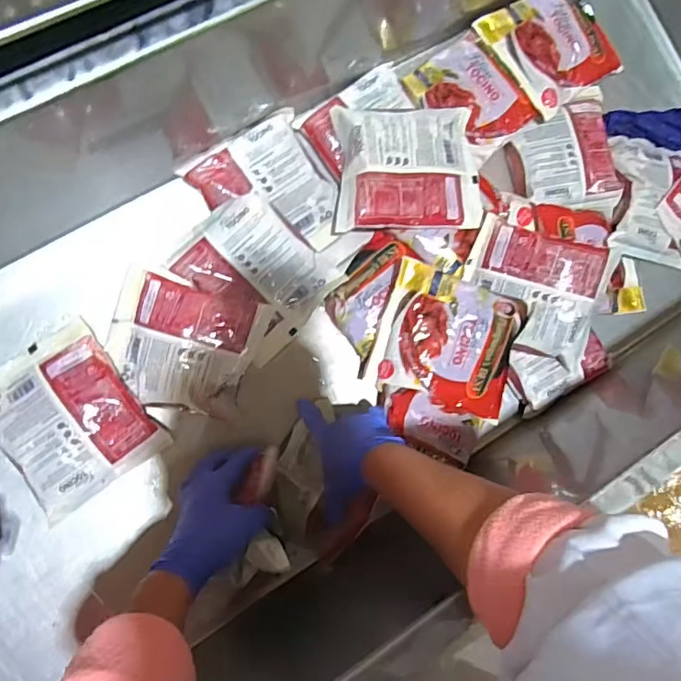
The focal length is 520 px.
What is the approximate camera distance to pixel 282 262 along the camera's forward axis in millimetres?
583

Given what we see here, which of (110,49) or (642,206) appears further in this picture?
(642,206)

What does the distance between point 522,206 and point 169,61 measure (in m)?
0.426

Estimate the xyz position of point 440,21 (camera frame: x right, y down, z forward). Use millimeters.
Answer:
(121, -387, 635)

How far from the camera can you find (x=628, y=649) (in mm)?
221

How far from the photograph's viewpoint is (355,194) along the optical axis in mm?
583

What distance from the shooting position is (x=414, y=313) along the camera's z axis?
1.919ft

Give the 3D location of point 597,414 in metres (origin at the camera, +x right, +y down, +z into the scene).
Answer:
(0.300, 0.086, 0.612)

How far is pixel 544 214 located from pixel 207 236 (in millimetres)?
391

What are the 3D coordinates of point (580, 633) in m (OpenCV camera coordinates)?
(0.109, 0.133, 0.238)

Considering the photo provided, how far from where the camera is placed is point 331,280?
608 mm

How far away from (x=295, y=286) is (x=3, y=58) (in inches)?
13.01

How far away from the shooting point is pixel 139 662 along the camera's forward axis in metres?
0.348

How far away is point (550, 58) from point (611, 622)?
0.639 meters

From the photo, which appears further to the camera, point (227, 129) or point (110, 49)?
point (227, 129)

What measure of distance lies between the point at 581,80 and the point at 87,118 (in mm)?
595

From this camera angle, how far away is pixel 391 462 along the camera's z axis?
0.424 meters

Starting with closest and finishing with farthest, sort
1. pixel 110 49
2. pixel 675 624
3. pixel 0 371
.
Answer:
pixel 675 624, pixel 110 49, pixel 0 371

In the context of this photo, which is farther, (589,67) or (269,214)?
(589,67)

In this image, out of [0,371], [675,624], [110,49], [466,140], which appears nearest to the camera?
[675,624]

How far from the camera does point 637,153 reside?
671mm

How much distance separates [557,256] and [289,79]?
36.7 centimetres

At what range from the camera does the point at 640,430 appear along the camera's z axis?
600mm
